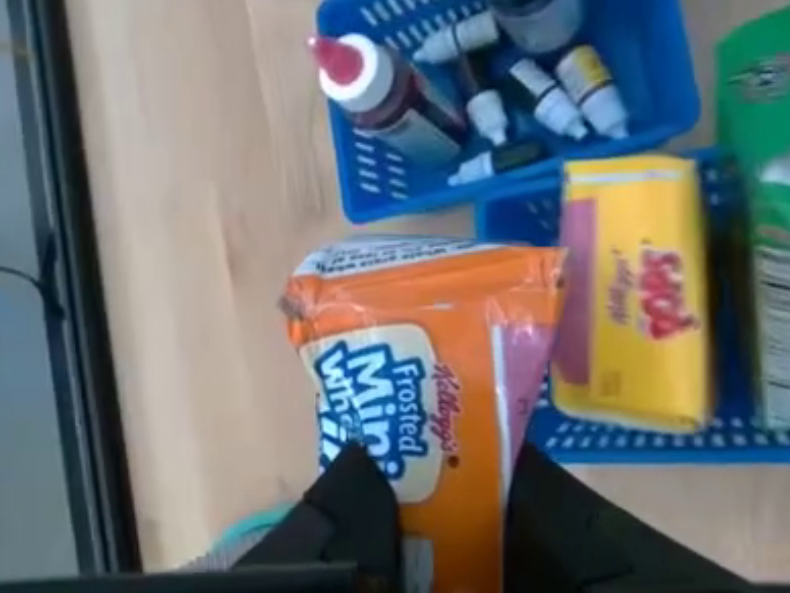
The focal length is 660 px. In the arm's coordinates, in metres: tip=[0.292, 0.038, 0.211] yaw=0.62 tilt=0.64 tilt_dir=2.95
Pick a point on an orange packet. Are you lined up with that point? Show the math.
Orange packet: at (420, 312)
Spot straight below the gripper: (434, 441)
Gap right in the image ~ 0.008 m (measured parallel to the ground, though from here the point appears left of the landing spot)
Gap up in the image ~ 0.019 m
Image right, in the arm's axes = (cos(yaw), sin(yaw)) = (cos(0.62), sin(0.62)) = (0.814, 0.581)
Image up, in the arm's axes = (-sin(yaw), cos(yaw)) = (-0.581, 0.814)
Move = gap right * image right + gap up * image up = 0.008 * (0.814, 0.581) + 0.019 * (-0.581, 0.814) = (-0.005, 0.020) m
Target = tip + move = (0.292, 0.038) + (-0.005, 0.020) = (0.287, 0.058) m
Distance to move = sqrt((-0.005)**2 + 0.020**2) = 0.021 m
Lined up (within 0.02 m)? 0.021 >= 0.02, so no
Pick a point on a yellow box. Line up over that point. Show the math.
Yellow box: at (634, 353)
Spot straight below the gripper: (434, 441)
Gap right in the image ~ 0.022 m
Gap up in the image ~ 0.019 m
Image right, in the arm's axes = (cos(yaw), sin(yaw)) = (cos(0.62), sin(0.62)) = (0.814, 0.581)
Image up, in the arm's axes = (-sin(yaw), cos(yaw)) = (-0.581, 0.814)
Move = gap right * image right + gap up * image up = 0.022 * (0.814, 0.581) + 0.019 * (-0.581, 0.814) = (0.007, 0.028) m
Target = tip + move = (0.292, 0.038) + (0.007, 0.028) = (0.299, 0.066) m
Distance to move = sqrt(0.007**2 + 0.028**2) = 0.029 m
Lined up before the move (within 0.02 m)? 0.029 >= 0.02, so no
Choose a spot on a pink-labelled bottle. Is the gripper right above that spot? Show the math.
Pink-labelled bottle: at (398, 109)
Spot straight below the gripper: (434, 441)
Gap right in the image ~ -0.071 m
Gap up in the image ~ 0.127 m
Image right, in the arm's axes = (cos(yaw), sin(yaw)) = (cos(0.62), sin(0.62)) = (0.814, 0.581)
Image up, in the arm's axes = (-sin(yaw), cos(yaw)) = (-0.581, 0.814)
Move = gap right * image right + gap up * image up = -0.071 * (0.814, 0.581) + 0.127 * (-0.581, 0.814) = (-0.132, 0.062) m
Target = tip + move = (0.292, 0.038) + (-0.132, 0.062) = (0.160, 0.100) m
Distance to move = sqrt((-0.132)**2 + 0.062**2) = 0.146 m
Lined up (within 0.02 m)? 0.146 >= 0.02, so no
